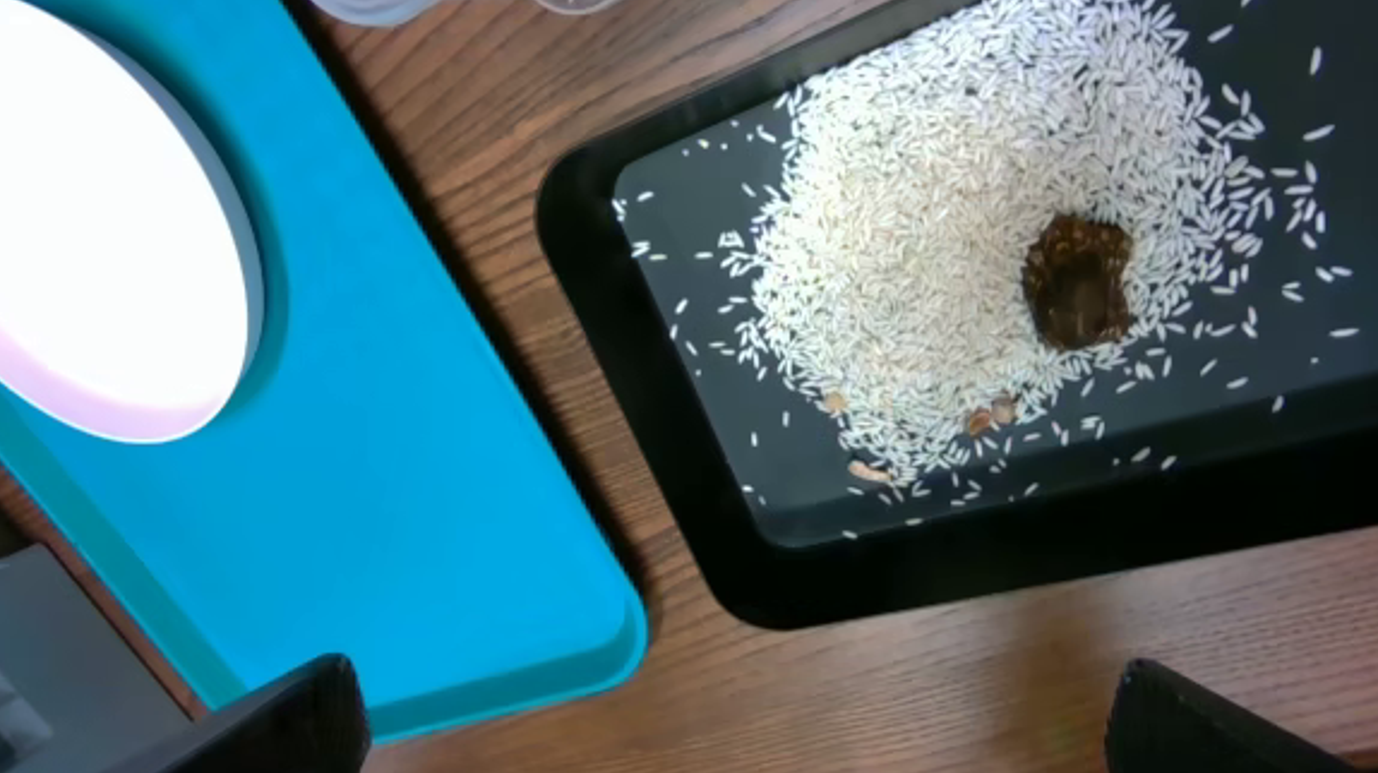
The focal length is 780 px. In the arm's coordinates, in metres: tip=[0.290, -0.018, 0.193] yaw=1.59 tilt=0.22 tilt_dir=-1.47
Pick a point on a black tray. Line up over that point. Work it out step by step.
Black tray: at (1340, 476)
Going straight down, the gripper lands at: (860, 275)
Offset right in the picture ≈ 0.161 m
Offset up in the picture ≈ -0.054 m
Picture right, in the arm's axes = (cos(yaw), sin(yaw)) = (cos(1.59), sin(1.59)) = (-0.019, 1.000)
Picture up, in the arm's axes = (-sin(yaw), cos(yaw)) = (-1.000, -0.019)
Move = offset right * picture right + offset up * picture up = 0.161 * (-0.019, 1.000) + (-0.054) * (-1.000, -0.019) = (0.051, 0.162) m
Goal = tip + move = (0.290, -0.018) + (0.051, 0.162) = (0.341, 0.144) m
Length of the move = sqrt(0.051^2 + 0.162^2) = 0.170 m
Lined up to begin with (within 0.02 m)? 0.170 >= 0.02, so no
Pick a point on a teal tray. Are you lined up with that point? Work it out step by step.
Teal tray: at (358, 524)
Going straight down, the gripper lands at: (860, 275)
Offset right in the picture ≈ -0.234 m
Offset up in the picture ≈ -0.141 m
Picture right, in the arm's axes = (cos(yaw), sin(yaw)) = (cos(1.59), sin(1.59)) = (-0.019, 1.000)
Picture up, in the arm's axes = (-sin(yaw), cos(yaw)) = (-1.000, -0.019)
Move = offset right * picture right + offset up * picture up = -0.234 * (-0.019, 1.000) + (-0.141) * (-1.000, -0.019) = (0.145, -0.231) m
Goal = tip + move = (0.290, -0.018) + (0.145, -0.231) = (0.435, -0.249) m
Length of the move = sqrt(0.145^2 + (-0.231)^2) = 0.273 m
Lined up (within 0.02 m)? 0.273 >= 0.02, so no
